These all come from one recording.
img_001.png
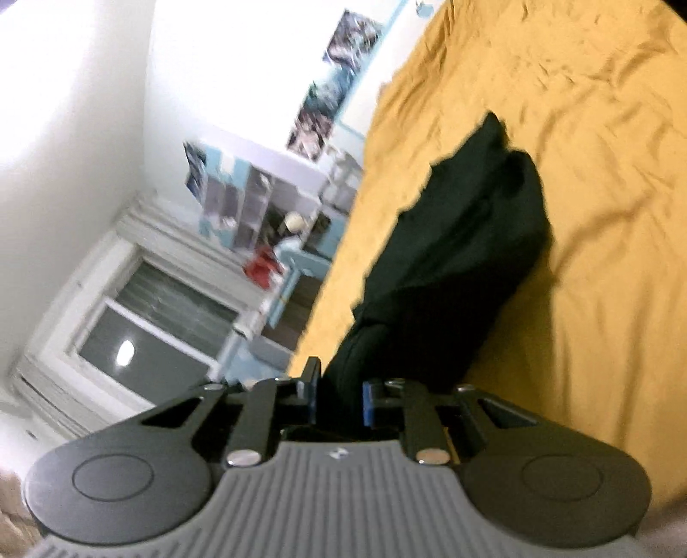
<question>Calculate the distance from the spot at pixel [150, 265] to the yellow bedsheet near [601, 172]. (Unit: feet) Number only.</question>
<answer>12.5</answer>
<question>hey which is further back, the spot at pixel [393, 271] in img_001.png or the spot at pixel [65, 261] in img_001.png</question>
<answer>spot at pixel [65, 261] in img_001.png</answer>
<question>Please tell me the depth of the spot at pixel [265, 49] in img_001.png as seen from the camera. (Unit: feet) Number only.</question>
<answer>6.1</answer>
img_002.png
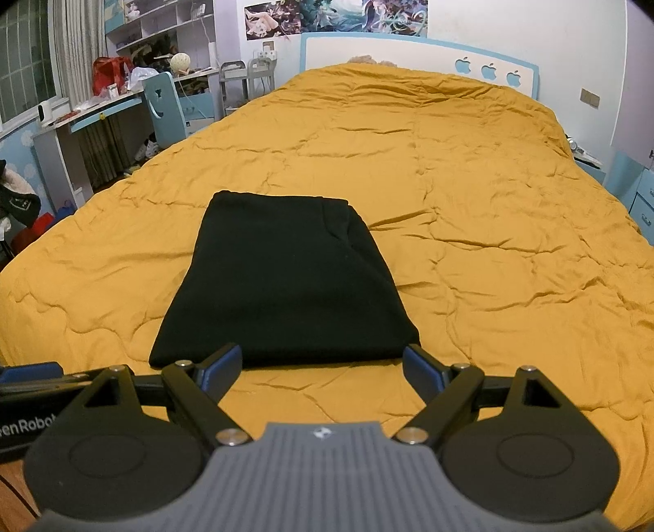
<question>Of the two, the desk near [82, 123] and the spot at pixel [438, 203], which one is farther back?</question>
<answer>desk near [82, 123]</answer>
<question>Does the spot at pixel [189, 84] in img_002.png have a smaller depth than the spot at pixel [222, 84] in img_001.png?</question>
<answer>Yes</answer>
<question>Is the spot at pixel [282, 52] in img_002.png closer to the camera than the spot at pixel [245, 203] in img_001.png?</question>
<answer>Yes</answer>
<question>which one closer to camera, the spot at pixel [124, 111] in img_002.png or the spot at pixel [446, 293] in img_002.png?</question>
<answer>spot at pixel [446, 293] in img_002.png</answer>
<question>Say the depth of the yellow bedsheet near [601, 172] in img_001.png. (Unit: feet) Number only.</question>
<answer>0.5</answer>
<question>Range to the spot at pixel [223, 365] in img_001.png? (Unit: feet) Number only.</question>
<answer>9.6</answer>
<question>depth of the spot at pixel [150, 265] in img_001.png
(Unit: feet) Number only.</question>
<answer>10.4</answer>
